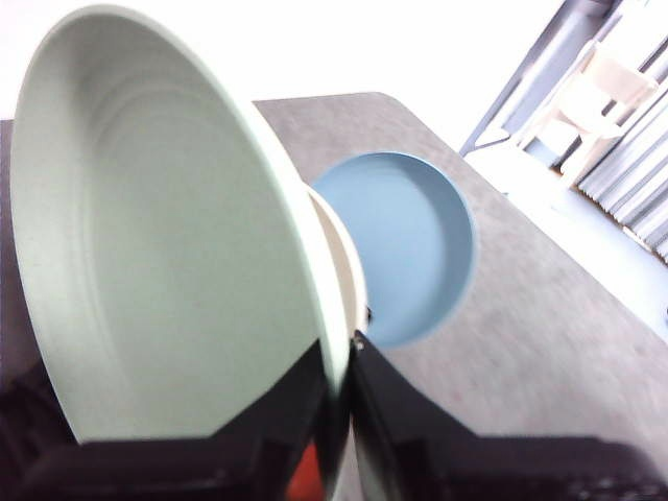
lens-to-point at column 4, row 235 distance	43.3 centimetres
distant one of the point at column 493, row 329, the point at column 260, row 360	the point at column 493, row 329
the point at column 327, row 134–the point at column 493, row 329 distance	40.8 centimetres
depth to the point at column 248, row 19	64.8 centimetres
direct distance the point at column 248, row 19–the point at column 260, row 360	60.8 centimetres
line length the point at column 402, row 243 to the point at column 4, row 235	37.0 centimetres
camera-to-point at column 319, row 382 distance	10.0 centimetres
